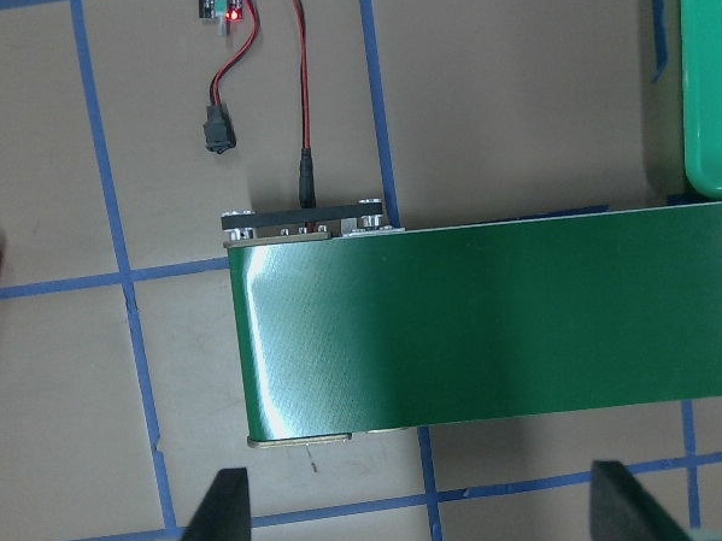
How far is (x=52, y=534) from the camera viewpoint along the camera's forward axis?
1.703 ft

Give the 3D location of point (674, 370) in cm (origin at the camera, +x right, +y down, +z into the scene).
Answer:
(24.0, 7.7, 42.2)

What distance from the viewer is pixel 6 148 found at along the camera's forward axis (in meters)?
0.488

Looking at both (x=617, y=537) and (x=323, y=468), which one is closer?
(x=617, y=537)

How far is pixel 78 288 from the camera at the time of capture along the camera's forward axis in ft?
1.635

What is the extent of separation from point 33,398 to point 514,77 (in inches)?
20.12

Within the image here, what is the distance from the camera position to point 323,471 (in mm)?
510

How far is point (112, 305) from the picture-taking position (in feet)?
1.638

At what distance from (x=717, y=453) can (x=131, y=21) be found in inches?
25.36

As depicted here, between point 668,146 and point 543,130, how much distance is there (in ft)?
0.361

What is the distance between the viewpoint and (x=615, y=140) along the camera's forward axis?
0.480 metres

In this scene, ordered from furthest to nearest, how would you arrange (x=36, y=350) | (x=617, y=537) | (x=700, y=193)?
1. (x=36, y=350)
2. (x=700, y=193)
3. (x=617, y=537)

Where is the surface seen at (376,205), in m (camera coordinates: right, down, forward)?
(0.013, -0.052, 0.447)

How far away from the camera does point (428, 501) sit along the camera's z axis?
1.677 feet

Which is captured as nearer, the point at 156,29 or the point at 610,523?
the point at 610,523

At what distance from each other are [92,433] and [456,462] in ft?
1.089

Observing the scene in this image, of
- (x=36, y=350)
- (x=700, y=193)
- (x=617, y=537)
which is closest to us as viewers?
(x=617, y=537)

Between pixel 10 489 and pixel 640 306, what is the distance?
57.0 centimetres

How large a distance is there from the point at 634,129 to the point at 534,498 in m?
0.342

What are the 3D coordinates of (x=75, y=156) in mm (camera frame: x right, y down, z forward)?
(-246, -99, 488)

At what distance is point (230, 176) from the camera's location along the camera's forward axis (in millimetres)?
488

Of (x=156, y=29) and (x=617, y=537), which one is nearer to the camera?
(x=617, y=537)

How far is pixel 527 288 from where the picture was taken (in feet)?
1.371
